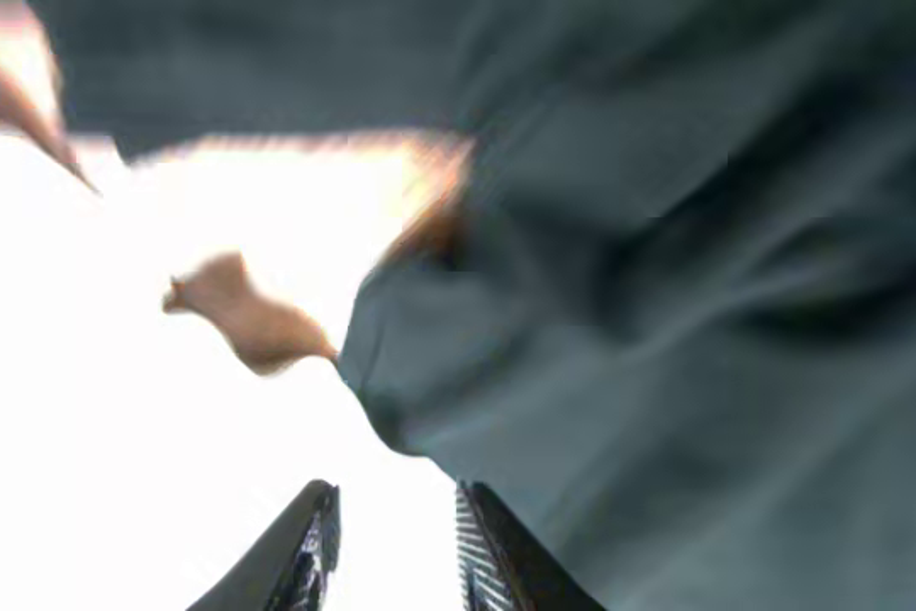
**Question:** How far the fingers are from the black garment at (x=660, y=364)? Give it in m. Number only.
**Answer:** 0.089

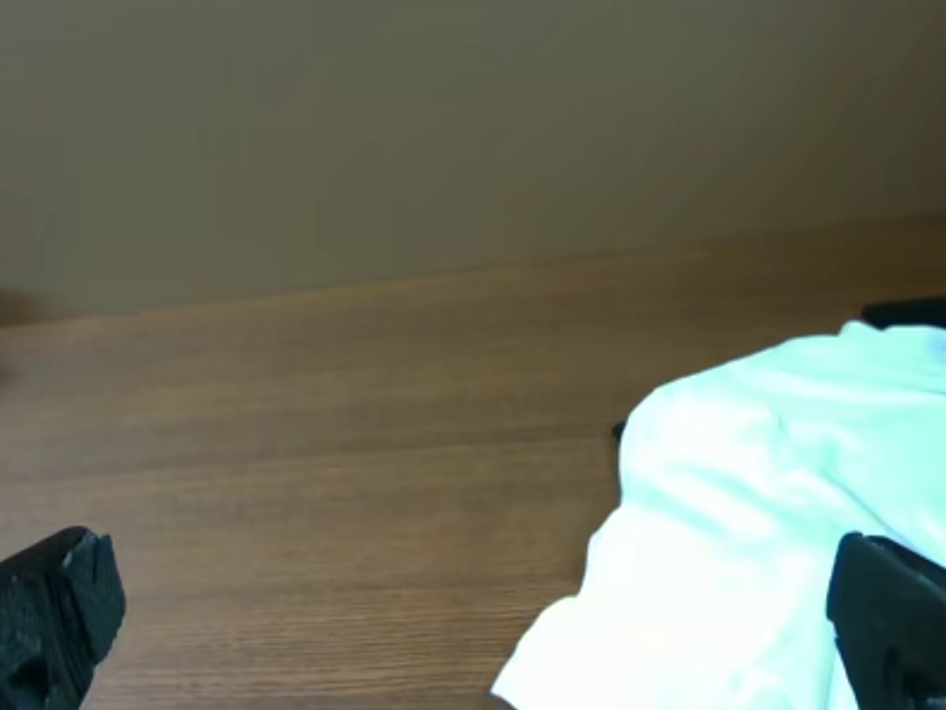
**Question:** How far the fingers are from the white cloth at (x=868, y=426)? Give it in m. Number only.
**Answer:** 0.335

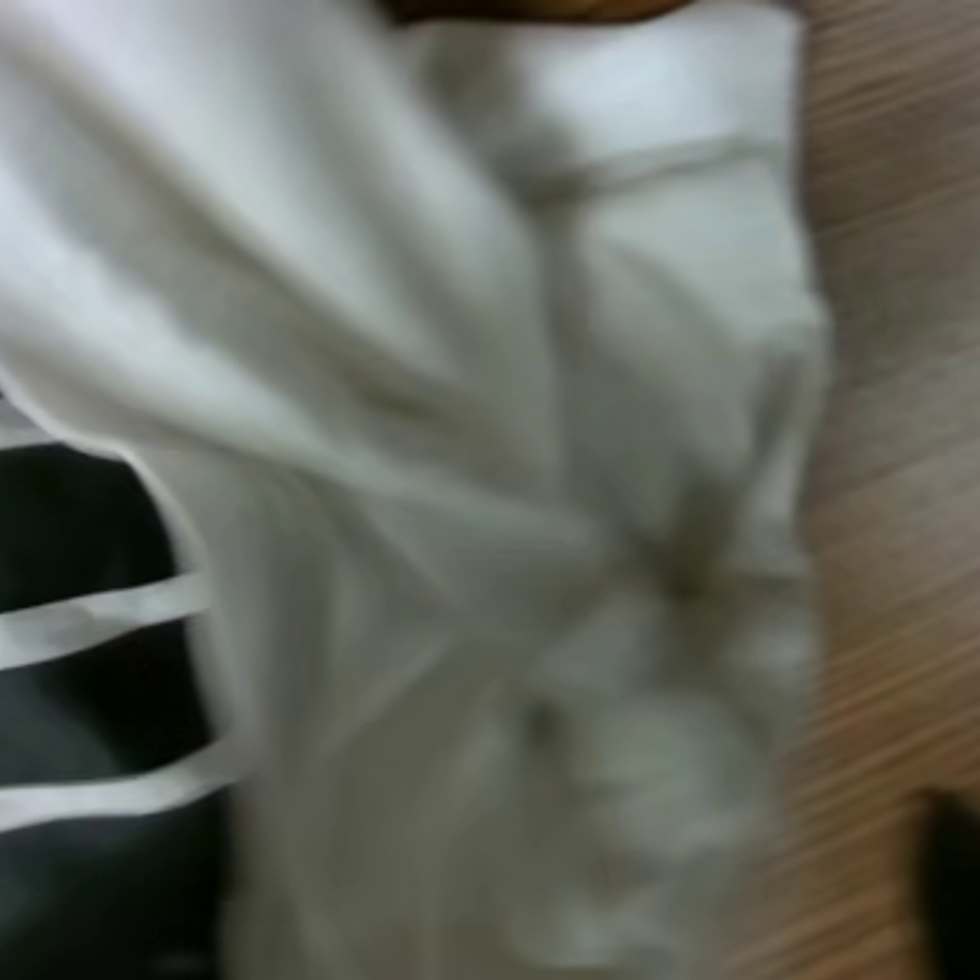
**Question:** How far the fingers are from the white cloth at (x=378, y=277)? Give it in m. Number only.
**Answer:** 0.102

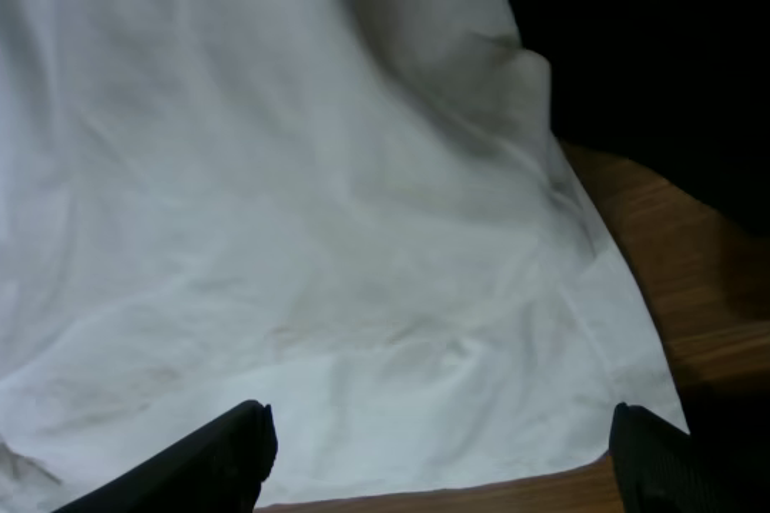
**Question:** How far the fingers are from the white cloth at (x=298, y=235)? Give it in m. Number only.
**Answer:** 0.117

